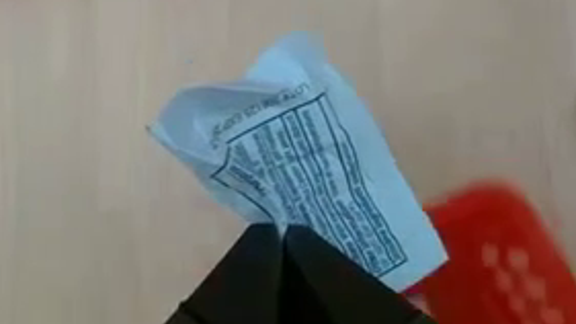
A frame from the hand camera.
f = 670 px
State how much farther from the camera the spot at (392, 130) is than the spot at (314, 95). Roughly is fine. Roughly 9 centimetres.
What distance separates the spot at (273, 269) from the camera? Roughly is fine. Roughly 9 centimetres.
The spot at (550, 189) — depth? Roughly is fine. Roughly 20 centimetres.
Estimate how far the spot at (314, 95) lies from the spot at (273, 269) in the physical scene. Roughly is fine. Roughly 4 centimetres.
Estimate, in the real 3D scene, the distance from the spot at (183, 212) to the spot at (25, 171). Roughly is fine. Roughly 6 centimetres.
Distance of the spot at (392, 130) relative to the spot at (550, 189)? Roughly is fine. Roughly 5 centimetres.
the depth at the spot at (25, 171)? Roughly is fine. Roughly 22 centimetres.
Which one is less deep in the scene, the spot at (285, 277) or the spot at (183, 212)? The spot at (285, 277).
